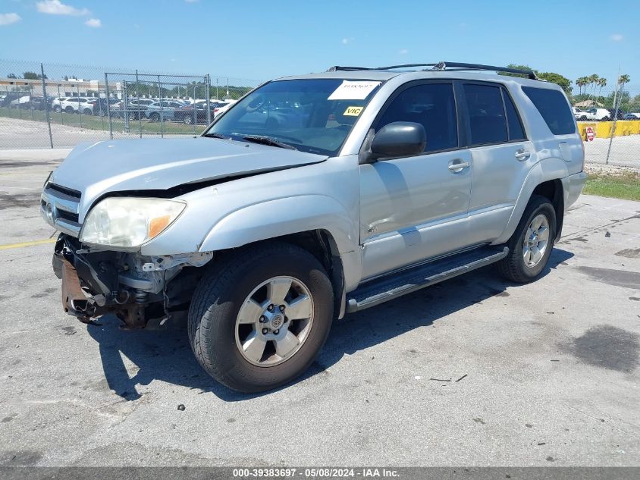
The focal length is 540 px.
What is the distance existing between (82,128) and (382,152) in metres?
25.4

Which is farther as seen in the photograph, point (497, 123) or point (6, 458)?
point (497, 123)

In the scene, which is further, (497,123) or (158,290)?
(497,123)

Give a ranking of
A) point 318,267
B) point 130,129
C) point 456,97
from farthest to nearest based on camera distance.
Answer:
1. point 130,129
2. point 456,97
3. point 318,267

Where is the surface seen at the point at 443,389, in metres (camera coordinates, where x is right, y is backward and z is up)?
(0.78, -3.38, -0.94)

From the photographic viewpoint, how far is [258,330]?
10.3 ft

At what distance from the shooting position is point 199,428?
2.89m

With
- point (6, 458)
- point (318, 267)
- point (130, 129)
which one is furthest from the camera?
point (130, 129)

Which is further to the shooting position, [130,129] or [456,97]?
[130,129]

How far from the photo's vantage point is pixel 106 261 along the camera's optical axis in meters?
2.94

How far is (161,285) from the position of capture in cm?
297

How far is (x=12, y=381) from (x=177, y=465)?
1.38 meters

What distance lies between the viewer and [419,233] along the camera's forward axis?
12.9 feet

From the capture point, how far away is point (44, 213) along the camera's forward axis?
343 centimetres

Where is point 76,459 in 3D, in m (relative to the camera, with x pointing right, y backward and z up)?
(-1.19, -2.61, -1.07)

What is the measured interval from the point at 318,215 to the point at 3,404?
2.09 meters

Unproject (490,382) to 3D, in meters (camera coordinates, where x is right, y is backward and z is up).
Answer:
(1.11, -3.49, -0.93)

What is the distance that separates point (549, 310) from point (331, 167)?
2.70m

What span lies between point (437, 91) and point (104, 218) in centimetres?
267

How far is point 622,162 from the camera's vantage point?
58.7 feet

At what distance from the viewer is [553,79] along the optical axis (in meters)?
61.1

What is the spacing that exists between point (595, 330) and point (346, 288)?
2295mm

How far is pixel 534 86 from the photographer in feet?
17.4
